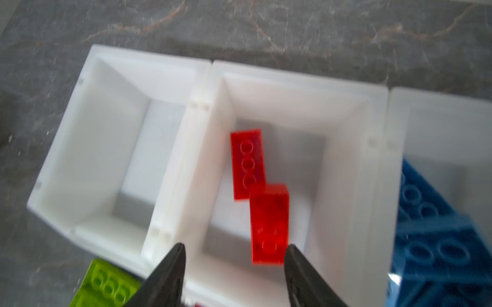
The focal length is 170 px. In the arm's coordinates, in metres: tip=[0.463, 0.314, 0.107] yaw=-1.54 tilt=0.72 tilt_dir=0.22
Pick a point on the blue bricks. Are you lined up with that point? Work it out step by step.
Blue bricks: at (431, 252)
Going straight down, the gripper lands at: (249, 226)
Error right in the image ≈ 0.126 m
Error up in the image ≈ -0.008 m
Image right, in the arm's axes = (cos(yaw), sin(yaw)) = (cos(-1.54), sin(-1.54)) = (0.031, -1.000)
Image up, in the arm's axes = (-sin(yaw), cos(yaw)) = (1.000, 0.031)
Move = error right × image right + error up × image up = 0.126 × (0.031, -1.000) + (-0.008) × (1.000, 0.031) = (-0.004, -0.126) m
Target = tip + move = (0.463, 0.314) + (-0.004, -0.126) = (0.459, 0.188) m
Length of the move = √((-0.004)² + (-0.126)²) = 0.126 m
Lined up (within 0.02 m)? 0.126 ≥ 0.02, so no
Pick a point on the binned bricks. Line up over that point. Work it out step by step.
Binned bricks: at (268, 226)
Going straight down, the gripper lands at: (249, 226)
Error right in the image ≈ 0.019 m
Error up in the image ≈ 0.006 m
Image right, in the arm's axes = (cos(yaw), sin(yaw)) = (cos(-1.54), sin(-1.54)) = (0.031, -1.000)
Image up, in the arm's axes = (-sin(yaw), cos(yaw)) = (1.000, 0.031)
Move = error right × image right + error up × image up = 0.019 × (0.031, -1.000) + 0.006 × (1.000, 0.031) = (0.007, -0.019) m
Target = tip + move = (0.463, 0.314) + (0.007, -0.019) = (0.470, 0.295) m
Length of the move = √(0.007² + (-0.019)²) = 0.02025 m
Lined up before the move (within 0.02 m)? 0.02025 ≥ 0.02, so no
